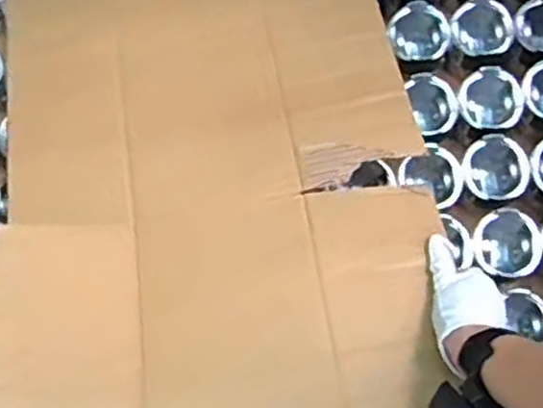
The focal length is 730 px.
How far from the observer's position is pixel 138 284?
770 millimetres

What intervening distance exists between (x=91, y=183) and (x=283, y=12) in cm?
30.6

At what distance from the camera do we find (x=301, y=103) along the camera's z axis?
0.84 metres

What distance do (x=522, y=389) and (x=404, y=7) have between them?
1.879 feet

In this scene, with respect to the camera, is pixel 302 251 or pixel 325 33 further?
pixel 325 33

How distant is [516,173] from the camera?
0.90 meters

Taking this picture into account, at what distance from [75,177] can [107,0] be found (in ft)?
0.82

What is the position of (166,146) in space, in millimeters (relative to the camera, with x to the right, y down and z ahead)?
(-122, -67, 860)

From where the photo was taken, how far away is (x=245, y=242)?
786mm

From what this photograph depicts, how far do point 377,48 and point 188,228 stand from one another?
1.006ft

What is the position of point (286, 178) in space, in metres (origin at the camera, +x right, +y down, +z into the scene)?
(0.017, -0.028, 0.804)

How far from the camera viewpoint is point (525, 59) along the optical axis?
936 millimetres

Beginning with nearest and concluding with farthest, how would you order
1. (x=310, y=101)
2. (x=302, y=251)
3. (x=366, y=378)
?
(x=366, y=378) → (x=302, y=251) → (x=310, y=101)

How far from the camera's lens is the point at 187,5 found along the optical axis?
924 millimetres

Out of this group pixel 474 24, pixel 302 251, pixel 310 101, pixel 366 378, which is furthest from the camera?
pixel 474 24

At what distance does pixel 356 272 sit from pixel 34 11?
549mm

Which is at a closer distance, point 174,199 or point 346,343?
point 346,343

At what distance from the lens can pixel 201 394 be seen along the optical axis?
27.95 inches

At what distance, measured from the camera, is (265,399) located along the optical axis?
698 mm

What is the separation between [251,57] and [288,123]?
104mm

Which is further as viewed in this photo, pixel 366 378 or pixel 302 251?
pixel 302 251

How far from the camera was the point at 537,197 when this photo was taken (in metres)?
0.92

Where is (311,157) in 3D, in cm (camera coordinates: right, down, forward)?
(4.5, -5.2, 81.1)
